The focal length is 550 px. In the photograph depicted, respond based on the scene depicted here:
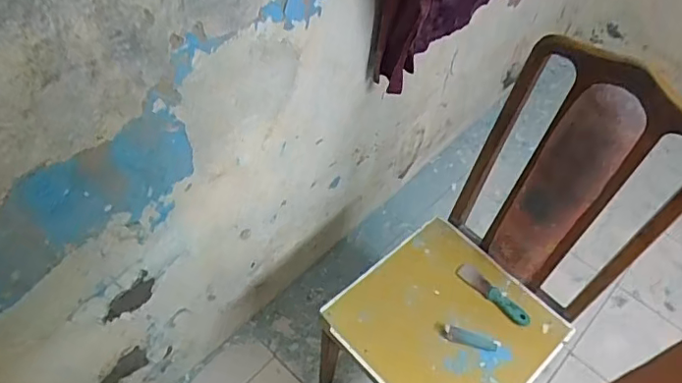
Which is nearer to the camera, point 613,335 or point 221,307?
point 221,307

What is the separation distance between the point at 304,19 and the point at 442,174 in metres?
1.097

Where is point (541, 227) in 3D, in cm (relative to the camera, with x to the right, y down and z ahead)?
(40.8, 7.3, 111.0)

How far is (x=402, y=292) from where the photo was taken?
46.57 inches

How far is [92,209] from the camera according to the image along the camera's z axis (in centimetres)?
83.0

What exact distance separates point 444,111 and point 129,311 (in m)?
1.069

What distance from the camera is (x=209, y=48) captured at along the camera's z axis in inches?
31.70

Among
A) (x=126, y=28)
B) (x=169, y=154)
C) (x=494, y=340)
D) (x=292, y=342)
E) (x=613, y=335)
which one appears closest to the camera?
(x=126, y=28)

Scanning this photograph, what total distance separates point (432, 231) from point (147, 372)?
2.416 ft

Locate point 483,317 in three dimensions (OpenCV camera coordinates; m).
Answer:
(0.305, 0.269, 1.167)

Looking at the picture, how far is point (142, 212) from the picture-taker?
92.0 cm

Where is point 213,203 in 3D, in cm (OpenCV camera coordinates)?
(-24.9, 2.4, 107.1)

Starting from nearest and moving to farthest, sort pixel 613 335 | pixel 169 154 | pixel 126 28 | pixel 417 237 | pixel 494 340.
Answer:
pixel 126 28
pixel 169 154
pixel 494 340
pixel 417 237
pixel 613 335

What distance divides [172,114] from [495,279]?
0.782 m

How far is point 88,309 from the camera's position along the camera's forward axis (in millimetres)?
965

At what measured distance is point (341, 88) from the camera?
45.31 inches

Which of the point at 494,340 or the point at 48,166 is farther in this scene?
the point at 494,340

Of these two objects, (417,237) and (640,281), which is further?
(640,281)

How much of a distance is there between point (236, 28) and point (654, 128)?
663 millimetres

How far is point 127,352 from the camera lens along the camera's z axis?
3.757 feet

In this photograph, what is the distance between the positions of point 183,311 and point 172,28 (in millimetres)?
690

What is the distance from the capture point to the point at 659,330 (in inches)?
65.77

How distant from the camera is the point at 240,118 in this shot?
0.952 metres
